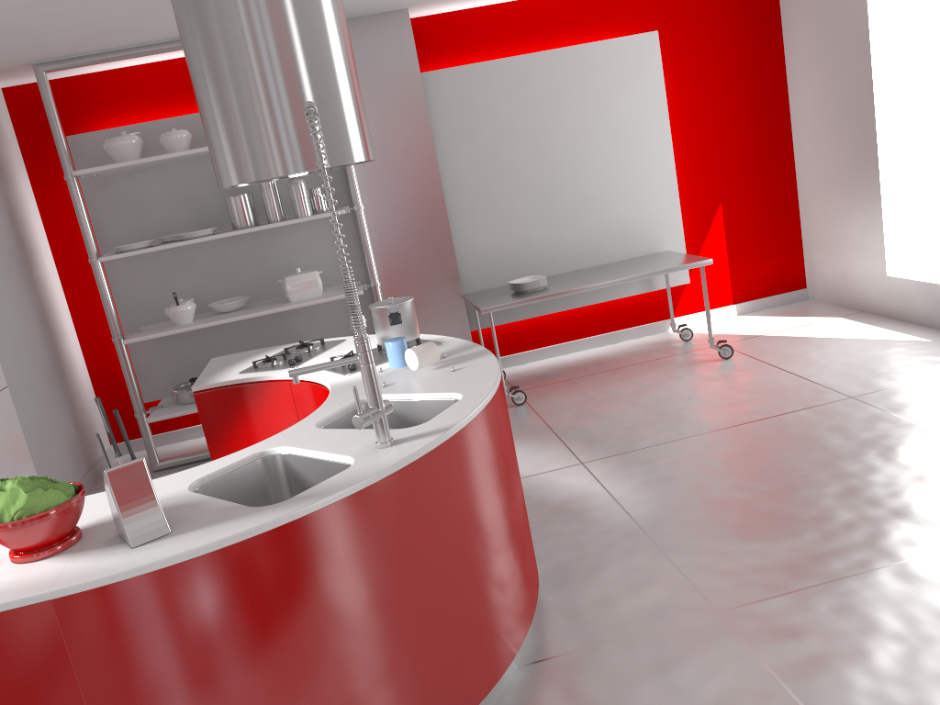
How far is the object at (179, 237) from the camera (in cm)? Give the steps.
Endpoints: (158, 240), (200, 234)
Actual size ≈ 27.2 cm
Size in the image = sqrt((200 - 158)^2 + (240 - 234)^2) = 42 px
Focal length ≈ 810 px
Depth = focal length * actual size / size in the image = 810 * 27.2 / 42 = 524.6 cm
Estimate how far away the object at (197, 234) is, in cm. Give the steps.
Endpoints: (175, 237), (216, 230)
Actual size ≈ 25.6 cm
Size in the image = sqrt((216 - 175)^2 + (237 - 230)^2) = 42 px
Depth = focal length * actual size / size in the image = 810 * 25.6 / 42 = 493.7 cm
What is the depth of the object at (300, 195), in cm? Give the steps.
Endpoints: (295, 178), (305, 217)
Actual size ≈ 24.9 cm
Size in the image = sqrt((305 - 295)^2 + (217 - 178)^2) = 40 px
Depth = focal length * actual size / size in the image = 810 * 24.9 / 40 = 504.2 cm
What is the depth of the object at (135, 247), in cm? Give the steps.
Endpoints: (114, 250), (155, 242)
Actual size ≈ 25.9 cm
Size in the image = sqrt((155 - 114)^2 + (250 - 242)^2) = 42 px
Depth = focal length * actual size / size in the image = 810 * 25.9 / 42 = 499.5 cm
